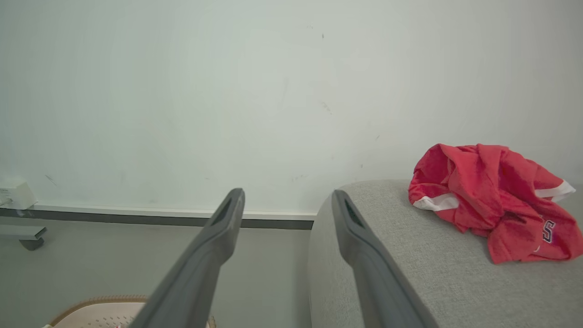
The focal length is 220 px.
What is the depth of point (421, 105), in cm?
58.9
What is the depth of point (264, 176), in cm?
70.3
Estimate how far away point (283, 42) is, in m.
0.53
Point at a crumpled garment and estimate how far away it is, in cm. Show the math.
Pixel: (491, 200)
Endpoints: (482, 236), (530, 160)
Span in pixels = √((530 - 482)² + (236 - 160)²) = 90 px
Real span ≈ 10.3 cm
Distance = focal length · real span / span in pixels = 220 · 10.3 / 90 = 25.2 cm
